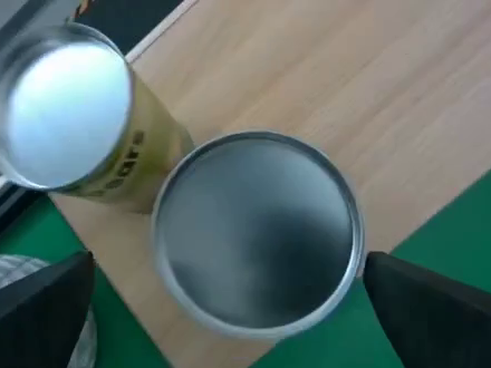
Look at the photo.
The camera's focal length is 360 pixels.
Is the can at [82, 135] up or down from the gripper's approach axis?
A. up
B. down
A
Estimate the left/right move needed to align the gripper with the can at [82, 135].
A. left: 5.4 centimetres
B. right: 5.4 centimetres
A
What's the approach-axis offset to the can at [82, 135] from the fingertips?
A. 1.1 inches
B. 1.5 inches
B
